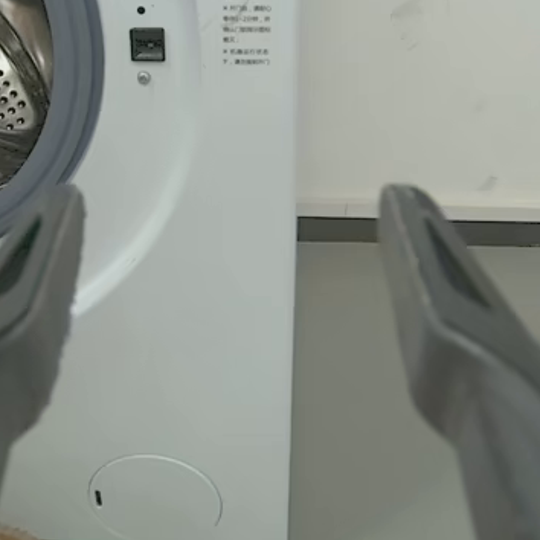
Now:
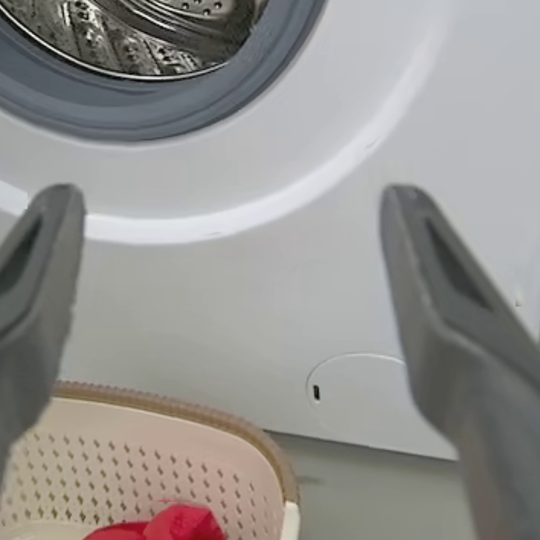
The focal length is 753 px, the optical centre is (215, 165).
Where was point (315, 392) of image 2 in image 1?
[96, 498]
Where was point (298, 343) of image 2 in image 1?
[79, 448]
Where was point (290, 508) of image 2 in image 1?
out of view
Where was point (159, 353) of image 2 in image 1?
out of view
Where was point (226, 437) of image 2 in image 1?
out of view
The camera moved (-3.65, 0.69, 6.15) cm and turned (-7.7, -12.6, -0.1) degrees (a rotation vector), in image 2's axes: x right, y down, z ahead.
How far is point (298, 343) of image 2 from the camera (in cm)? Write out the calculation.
Same point in image 1: (79, 448)
Lens distortion: small
With the camera's turn undone = (79, 448) rotated by (7.7, 12.6, 0.1) degrees = (248, 334)
Shift in x = 248 − 298 = -50 px
Pixels from centre = 248 − 215 = 33 px
Depth = (focal length × move right − pixels from centre × move ahead) / shift = (753 × (-3.65) − 33 × 6.15) / (-50) = (-2748.45 − 202.95) / (-50) = -2951.4 / (-50) = 59.0 cm
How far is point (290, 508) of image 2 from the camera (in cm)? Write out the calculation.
Same point in image 1: out of view, so can't triangulate
Depth by eye ≈ 46.4 cm
